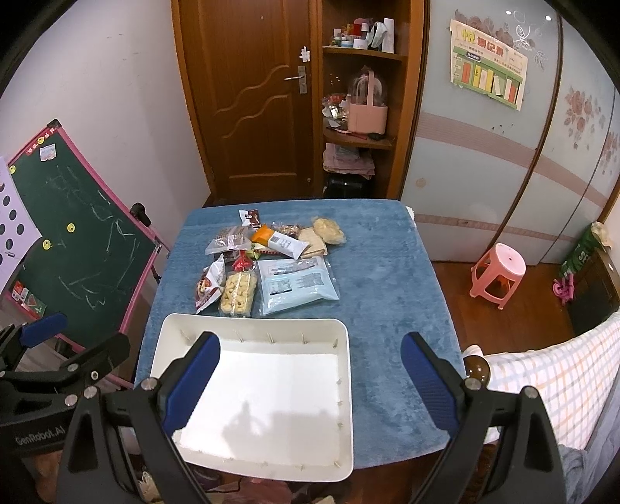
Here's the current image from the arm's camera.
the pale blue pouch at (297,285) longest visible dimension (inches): 5.7
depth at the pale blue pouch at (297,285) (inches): 18.3
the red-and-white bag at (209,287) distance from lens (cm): 44.0
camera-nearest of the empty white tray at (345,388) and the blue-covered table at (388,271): empty white tray
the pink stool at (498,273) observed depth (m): 1.016
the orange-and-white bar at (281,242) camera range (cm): 52.1
